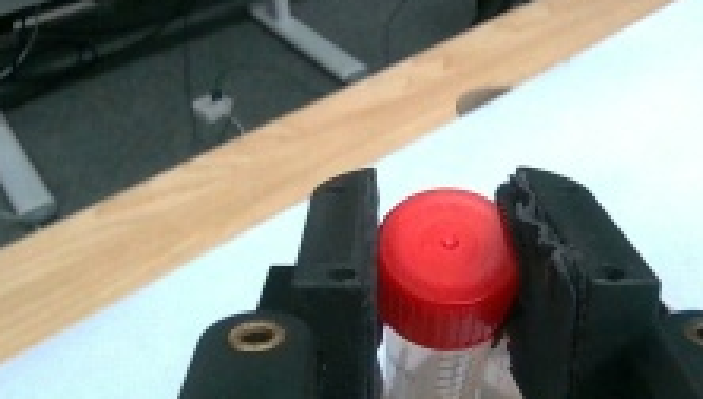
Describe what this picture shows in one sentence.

A black two-jawed gripper holds a clear tube with a red screw cap above a table with a pale covering, with a dark floor and cables in the background.

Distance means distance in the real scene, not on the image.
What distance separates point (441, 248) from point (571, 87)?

roughly 0.348 m

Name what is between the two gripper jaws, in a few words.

A red-capped clear tube.

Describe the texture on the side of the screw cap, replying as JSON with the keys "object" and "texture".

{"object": "screw cap", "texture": "vertical ridges"}

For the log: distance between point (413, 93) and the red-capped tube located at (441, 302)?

0.379 m or so.

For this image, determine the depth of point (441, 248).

Point (441, 248) sits about 0.091 m away.

